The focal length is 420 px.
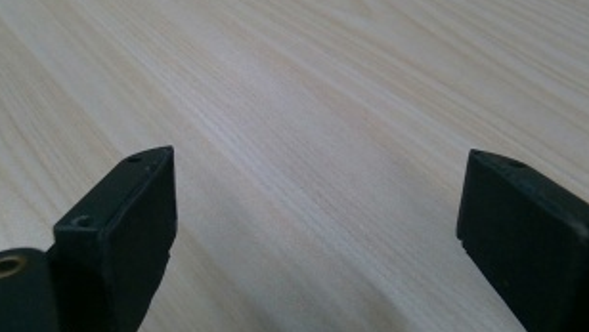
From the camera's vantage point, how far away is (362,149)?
16.0 centimetres

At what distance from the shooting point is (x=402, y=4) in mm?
206

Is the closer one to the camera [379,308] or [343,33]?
[379,308]

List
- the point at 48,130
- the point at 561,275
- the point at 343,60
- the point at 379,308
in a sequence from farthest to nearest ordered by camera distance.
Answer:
1. the point at 343,60
2. the point at 48,130
3. the point at 379,308
4. the point at 561,275

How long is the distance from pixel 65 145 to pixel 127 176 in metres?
0.091

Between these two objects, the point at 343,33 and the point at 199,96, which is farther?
the point at 343,33

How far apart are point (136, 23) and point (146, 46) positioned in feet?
0.055

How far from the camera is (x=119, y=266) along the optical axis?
67 mm

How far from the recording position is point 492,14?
20.7 centimetres

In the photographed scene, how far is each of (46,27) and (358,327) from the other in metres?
0.183

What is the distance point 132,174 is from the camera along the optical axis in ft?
0.263

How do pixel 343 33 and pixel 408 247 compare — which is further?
pixel 343 33

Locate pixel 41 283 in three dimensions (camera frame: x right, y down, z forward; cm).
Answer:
(-3.6, 1.7, 5.8)

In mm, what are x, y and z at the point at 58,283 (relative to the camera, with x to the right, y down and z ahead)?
(-37, 19, 65)

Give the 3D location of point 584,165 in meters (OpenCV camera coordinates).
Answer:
(0.111, -0.001, 0.164)

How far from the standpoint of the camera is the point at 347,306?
0.428 feet

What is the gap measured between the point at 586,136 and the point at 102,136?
0.628 ft

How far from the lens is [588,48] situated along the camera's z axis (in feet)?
0.650

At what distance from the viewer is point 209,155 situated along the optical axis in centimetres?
15.4

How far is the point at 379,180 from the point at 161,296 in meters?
0.084

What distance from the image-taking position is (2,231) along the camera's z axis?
0.440 feet

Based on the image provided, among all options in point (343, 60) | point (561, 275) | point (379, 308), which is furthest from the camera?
point (343, 60)

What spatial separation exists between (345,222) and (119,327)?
0.292 feet
